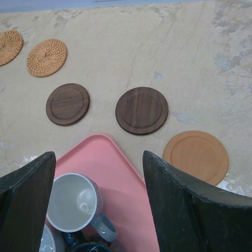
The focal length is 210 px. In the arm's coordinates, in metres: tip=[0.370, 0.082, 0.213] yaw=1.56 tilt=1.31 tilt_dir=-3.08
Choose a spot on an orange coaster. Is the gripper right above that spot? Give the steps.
Orange coaster: pixel (196, 157)
Where the gripper would land: (132, 192)
Error right in the picture: about 0.098 m
Error up in the picture: about 0.045 m
Picture right, in the arm's axes = (cos(yaw), sin(yaw)) = (cos(1.56), sin(1.56)) = (0.011, 1.000)
Picture up, in the arm's axes = (-sin(yaw), cos(yaw)) = (-1.000, 0.011)
Move = error right * picture right + error up * picture up = 0.098 * (0.011, 1.000) + 0.045 * (-1.000, 0.011) = (-0.044, 0.098) m
Target = tip + move = (0.370, 0.082) + (-0.044, 0.098) = (0.326, 0.180) m
Length of the move = sqrt((-0.044)^2 + 0.098^2) = 0.107 m
Lined up (within 0.02 m)? 0.107 >= 0.02, so no
